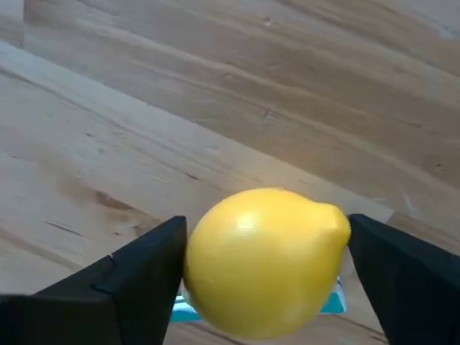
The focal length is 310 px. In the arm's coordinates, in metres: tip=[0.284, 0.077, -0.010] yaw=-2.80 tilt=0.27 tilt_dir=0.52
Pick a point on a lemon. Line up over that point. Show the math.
Lemon: at (264, 250)
Where the gripper would land: (273, 224)
Offset right in the picture ≈ 0.003 m
Offset up in the picture ≈ 0.011 m, ignoring height (the point only appears below the landing spot because of the viewpoint)
Picture right, in the arm's axes = (cos(yaw), sin(yaw)) = (cos(-2.80), sin(-2.80)) = (-0.942, -0.335)
Picture up, in the arm's axes = (-sin(yaw), cos(yaw)) = (0.335, -0.942)
Move = offset right × picture right + offset up × picture up = 0.003 × (-0.942, -0.335) + 0.011 × (0.335, -0.942) = (0.001, -0.011) m
Goal = tip + move = (0.284, 0.077) + (0.001, -0.011) = (0.285, 0.066) m
Length of the move = √(0.001² + (-0.011)²) = 0.011 m
Already lined up (within 0.02 m)? 0.011 < 0.02, so yes
